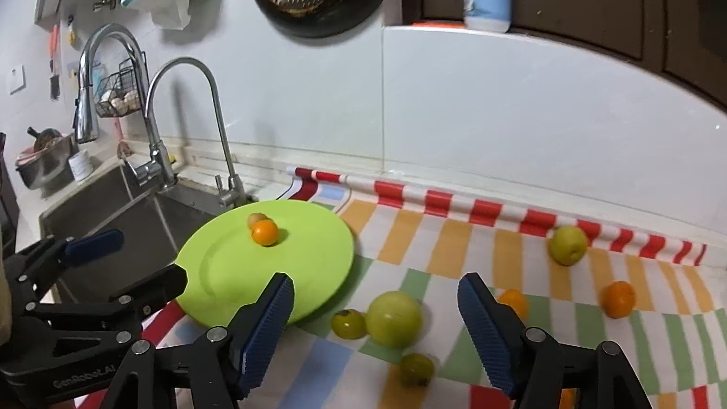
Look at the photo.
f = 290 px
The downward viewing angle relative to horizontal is 32°.
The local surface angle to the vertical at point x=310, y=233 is 72°.
